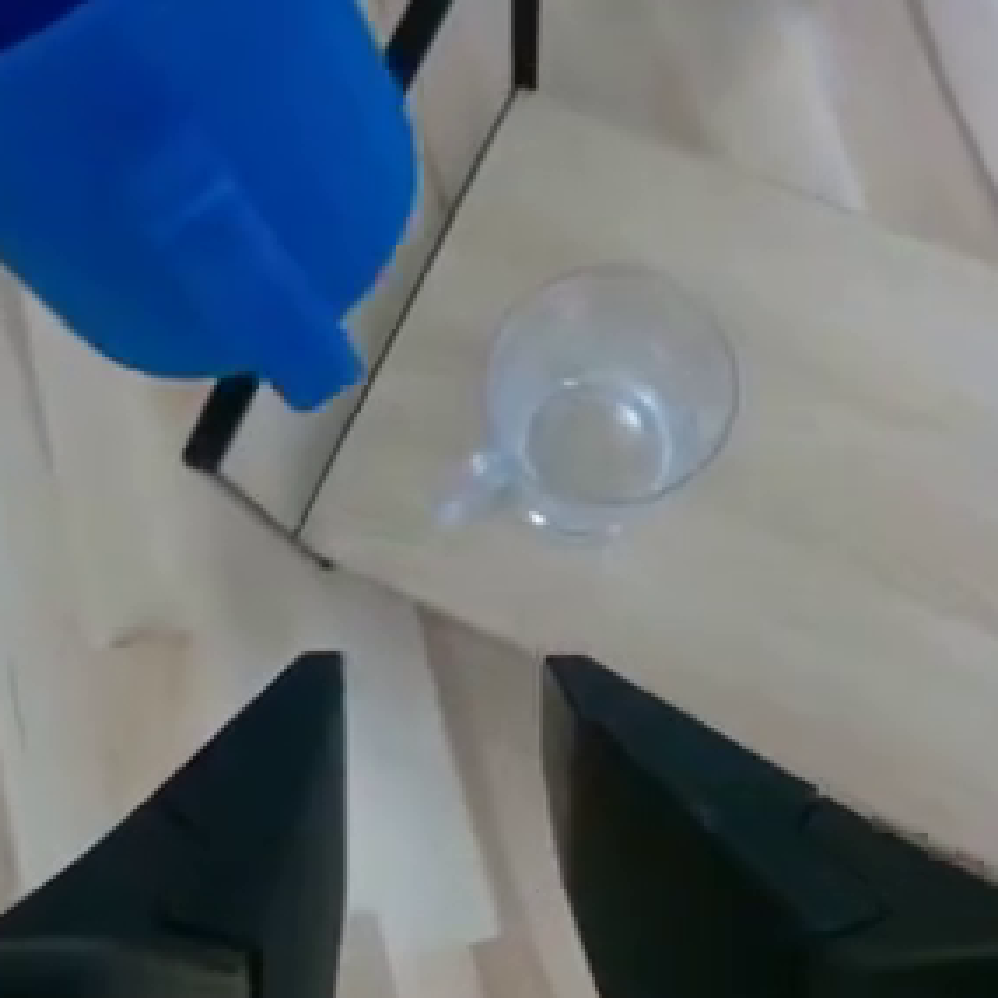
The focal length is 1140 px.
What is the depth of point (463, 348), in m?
0.423
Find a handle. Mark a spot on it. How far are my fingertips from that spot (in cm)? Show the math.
Where the fingertips would meet: pixel (475, 700), depth: about 10.9 cm
Handle: pixel (246, 288), depth: about 17.6 cm
Ahead = object depth - fingertip depth = 17.6 - 10.9 = 6.7 cm
Right of the fingertips: about -2.9 cm
Down from the fingertips: about -5.2 cm
Straight-line distance = sqrt(ahead^2 + right^2 + down^2) = sqrt(6.7^2 + (-2.9)^2 + (-5.2)^2) = 9.0 cm
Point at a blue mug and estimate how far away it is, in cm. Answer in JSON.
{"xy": [82, 40], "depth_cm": 15.5}
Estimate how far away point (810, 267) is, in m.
0.413
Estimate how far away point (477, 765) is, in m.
0.436
